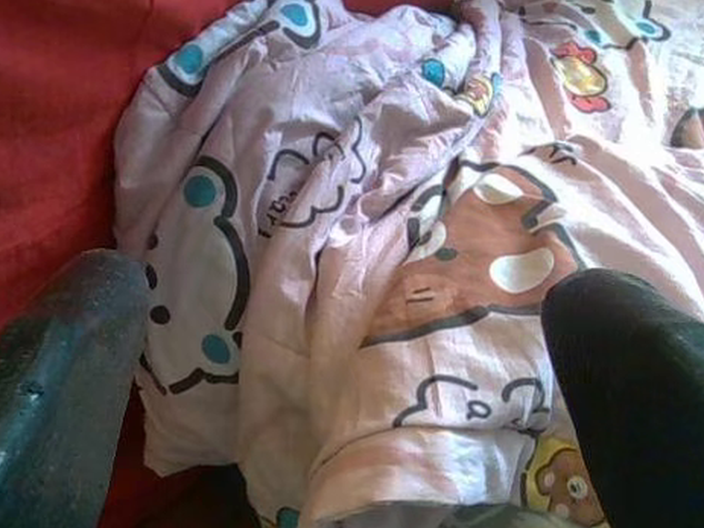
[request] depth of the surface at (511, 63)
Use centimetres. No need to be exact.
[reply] 68 cm.
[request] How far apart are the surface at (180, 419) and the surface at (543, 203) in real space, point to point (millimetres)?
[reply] 360 mm.
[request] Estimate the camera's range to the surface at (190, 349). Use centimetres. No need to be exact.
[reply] 51 cm.
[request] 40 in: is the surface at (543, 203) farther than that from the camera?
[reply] No.
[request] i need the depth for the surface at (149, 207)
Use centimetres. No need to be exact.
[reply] 50 cm.
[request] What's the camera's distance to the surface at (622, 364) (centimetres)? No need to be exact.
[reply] 8 cm.
